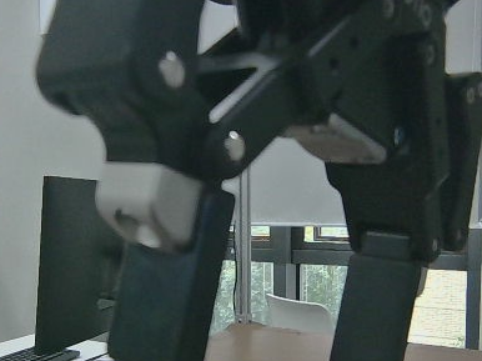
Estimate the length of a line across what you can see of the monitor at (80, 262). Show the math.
Real size ~ 31.4 cm
Edge pixels: (76, 342), (85, 180)
Apparent size = sqrt((85 - 76)**2 + (342 - 180)**2) = 162 px
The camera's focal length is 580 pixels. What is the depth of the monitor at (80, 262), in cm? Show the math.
Depth = focal length * real size / apparent size = 580 * 31.4 / 162 = 112.4 cm
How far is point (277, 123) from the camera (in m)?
0.129
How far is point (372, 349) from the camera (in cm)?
18.4
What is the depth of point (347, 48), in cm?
13.4
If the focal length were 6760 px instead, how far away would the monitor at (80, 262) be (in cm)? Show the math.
Depth = focal length * real size / apparent size = 6760 * 31.4 / 162 = 1310.3 cm
